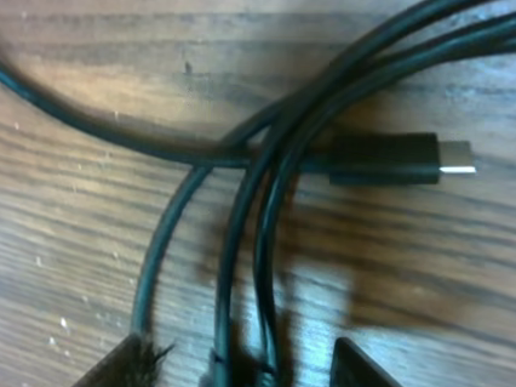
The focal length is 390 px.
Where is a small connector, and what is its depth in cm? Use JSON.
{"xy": [371, 159], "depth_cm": 8.7}
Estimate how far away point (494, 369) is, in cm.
9.7
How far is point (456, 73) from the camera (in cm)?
8.2
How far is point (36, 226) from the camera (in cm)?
12.5
